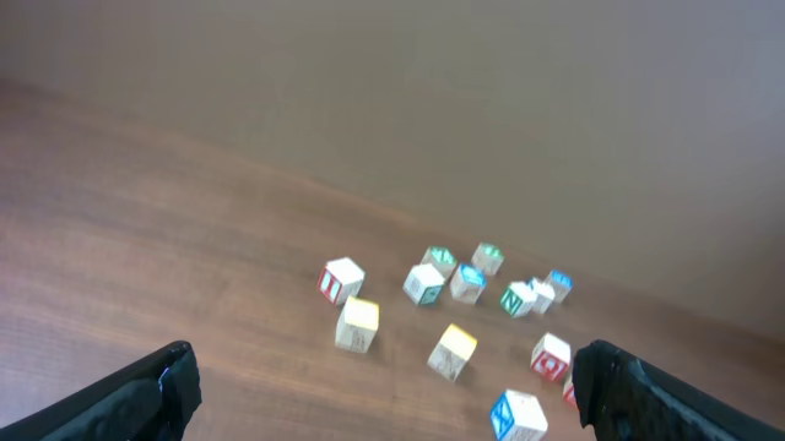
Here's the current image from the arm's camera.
the pale cube located at 358,320 distance to camera:
13.6 in
closest between the red-edged cube located at 552,354 and the blue-faced cube located at 519,422:
The blue-faced cube
gripper opening for the pale cube located at 358,320:
1.3 in
